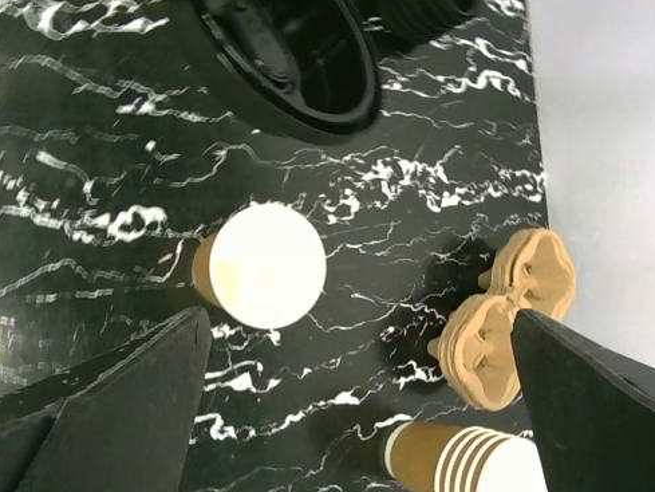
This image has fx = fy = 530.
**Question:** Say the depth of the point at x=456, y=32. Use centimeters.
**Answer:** About 61.8 cm from the camera.

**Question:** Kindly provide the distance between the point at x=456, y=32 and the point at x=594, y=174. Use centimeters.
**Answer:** approx 24.3 cm

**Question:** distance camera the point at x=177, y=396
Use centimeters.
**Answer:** That's 12.5 cm.

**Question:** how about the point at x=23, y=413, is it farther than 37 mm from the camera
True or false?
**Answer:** True

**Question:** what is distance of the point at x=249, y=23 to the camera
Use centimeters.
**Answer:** 17.9 cm, roughly.

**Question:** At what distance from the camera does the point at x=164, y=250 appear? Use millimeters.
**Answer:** Roughly 432 mm from the viewpoint.

